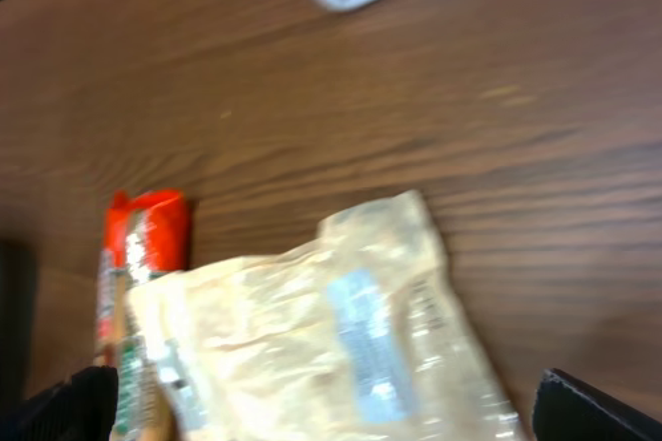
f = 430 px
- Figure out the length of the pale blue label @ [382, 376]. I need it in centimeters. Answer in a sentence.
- The overall length of the pale blue label @ [382, 376] works out to 8.0 cm.
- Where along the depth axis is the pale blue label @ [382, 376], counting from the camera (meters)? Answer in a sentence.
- In camera coordinates, the pale blue label @ [382, 376] has a depth of 0.221 m.
